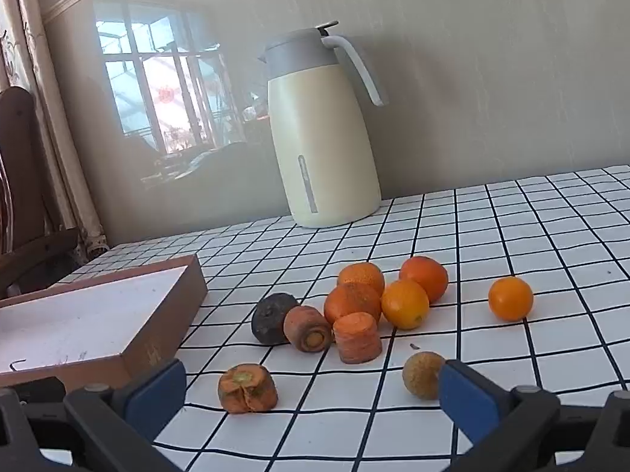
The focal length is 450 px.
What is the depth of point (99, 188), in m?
0.881
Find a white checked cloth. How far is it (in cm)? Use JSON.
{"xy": [627, 272], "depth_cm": 29.6}
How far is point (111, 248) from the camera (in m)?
0.852
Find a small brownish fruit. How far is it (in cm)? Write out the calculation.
Pixel: (423, 375)
Endpoints: (417, 398), (427, 350)
Span in pixels = sqrt((427 - 417)^2 + (398 - 350)^2) = 49 px
Actual span ≈ 2.7 cm
Depth = focal length * actual span / span in pixels = 450 * 2.7 / 49 = 24.8 cm
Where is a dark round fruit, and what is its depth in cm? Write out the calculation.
Pixel: (272, 318)
Endpoints: (264, 345), (280, 292)
Span in pixels = sqrt((280 - 264)^2 + (345 - 292)^2) = 55 px
Actual span ≈ 4.3 cm
Depth = focal length * actual span / span in pixels = 450 * 4.3 / 55 = 35.2 cm
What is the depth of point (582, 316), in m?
0.266
